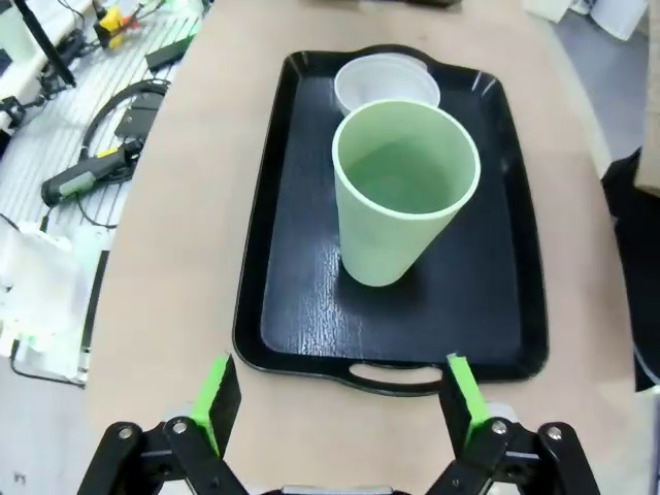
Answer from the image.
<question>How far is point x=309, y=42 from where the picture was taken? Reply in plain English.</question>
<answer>Approximately 48.4 cm.</answer>
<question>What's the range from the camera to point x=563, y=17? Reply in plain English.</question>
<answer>Estimated at 214.2 cm.</answer>
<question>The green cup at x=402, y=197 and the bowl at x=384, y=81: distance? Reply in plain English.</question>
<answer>Estimated: 19.1 cm.</answer>
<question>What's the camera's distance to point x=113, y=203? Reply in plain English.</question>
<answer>That's 54.3 cm.</answer>
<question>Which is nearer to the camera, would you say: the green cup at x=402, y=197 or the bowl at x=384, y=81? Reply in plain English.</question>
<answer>Should be the green cup.</answer>
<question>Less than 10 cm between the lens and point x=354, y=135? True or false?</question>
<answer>false</answer>
